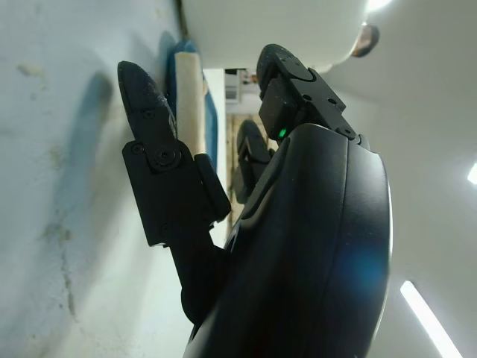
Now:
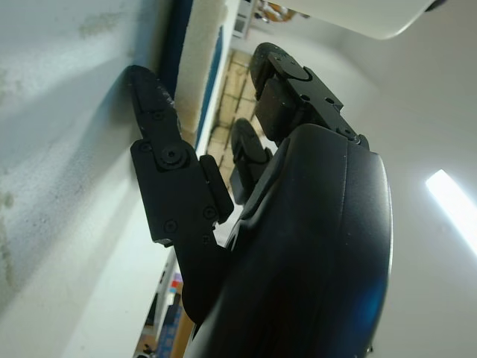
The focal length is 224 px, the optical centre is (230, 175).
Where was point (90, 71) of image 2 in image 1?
[108, 138]
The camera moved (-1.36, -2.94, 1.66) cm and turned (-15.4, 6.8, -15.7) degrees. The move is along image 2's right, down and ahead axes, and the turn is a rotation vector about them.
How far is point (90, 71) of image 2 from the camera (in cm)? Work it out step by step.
In image 1: (108, 138)
Lens distortion: small
Corrected for the turn = (108, 138) rotated by (15.4, -6.8, 15.7) degrees = (81, 23)
Disparity in y = 23 - 71 = -48 px
Pixels from centre = 23 - 175 = -152 px
Depth = (focal length * move down - pixels from centre * move ahead) / disparity = (224 * (-2.94) - (-152) * 1.66) / (-48) = (-658.56 - (-252.32)) / (-48) = -406.24 / (-48) = 8.5 cm
